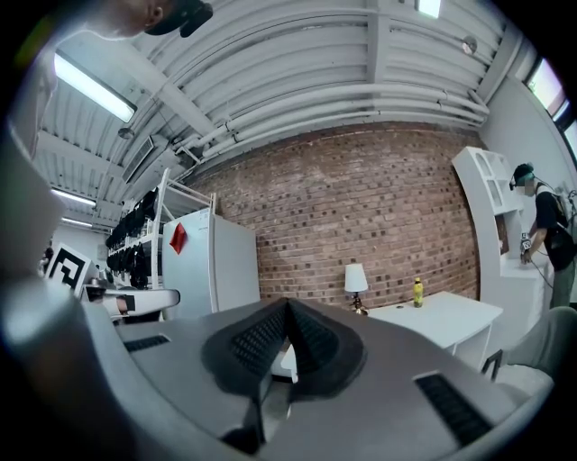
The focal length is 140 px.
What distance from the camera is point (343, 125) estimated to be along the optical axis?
4.052 feet

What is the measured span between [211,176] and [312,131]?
1395 mm

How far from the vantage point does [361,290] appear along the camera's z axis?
789 mm

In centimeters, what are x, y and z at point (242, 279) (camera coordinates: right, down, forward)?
(-34.7, 34.7, 89.9)

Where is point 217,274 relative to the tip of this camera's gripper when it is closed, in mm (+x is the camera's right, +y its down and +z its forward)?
(-403, 188, 569)

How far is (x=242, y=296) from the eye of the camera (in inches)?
33.65

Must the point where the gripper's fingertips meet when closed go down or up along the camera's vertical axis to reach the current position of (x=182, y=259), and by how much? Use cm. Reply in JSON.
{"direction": "down", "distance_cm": 11.9}

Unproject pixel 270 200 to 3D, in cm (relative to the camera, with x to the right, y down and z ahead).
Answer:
(-21.1, -29.7, 128.1)

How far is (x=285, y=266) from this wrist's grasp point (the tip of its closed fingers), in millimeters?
1061

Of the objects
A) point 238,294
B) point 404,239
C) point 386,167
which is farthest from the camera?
point 386,167

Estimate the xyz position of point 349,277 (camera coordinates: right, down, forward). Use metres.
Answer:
(0.394, 0.322, 0.858)

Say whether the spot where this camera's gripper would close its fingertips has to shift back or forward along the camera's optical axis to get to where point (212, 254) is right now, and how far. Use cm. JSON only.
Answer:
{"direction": "forward", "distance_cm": 54.5}

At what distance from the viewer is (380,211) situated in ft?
3.305

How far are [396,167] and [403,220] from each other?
51.2 centimetres

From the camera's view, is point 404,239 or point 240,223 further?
point 240,223

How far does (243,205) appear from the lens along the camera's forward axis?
4.430 ft

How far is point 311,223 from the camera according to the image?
3.741ft

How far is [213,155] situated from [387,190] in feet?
6.243

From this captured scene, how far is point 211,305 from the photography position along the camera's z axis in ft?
1.873

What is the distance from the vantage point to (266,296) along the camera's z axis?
3.706 ft

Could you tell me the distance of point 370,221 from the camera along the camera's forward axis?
3.337 ft

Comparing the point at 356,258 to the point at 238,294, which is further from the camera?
the point at 356,258

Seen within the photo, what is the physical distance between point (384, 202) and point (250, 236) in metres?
1.174

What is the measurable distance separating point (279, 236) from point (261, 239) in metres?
0.179

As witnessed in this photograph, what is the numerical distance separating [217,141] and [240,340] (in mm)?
1930

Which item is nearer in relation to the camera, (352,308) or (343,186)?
(352,308)

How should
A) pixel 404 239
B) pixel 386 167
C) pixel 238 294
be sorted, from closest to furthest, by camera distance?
pixel 238 294 → pixel 404 239 → pixel 386 167
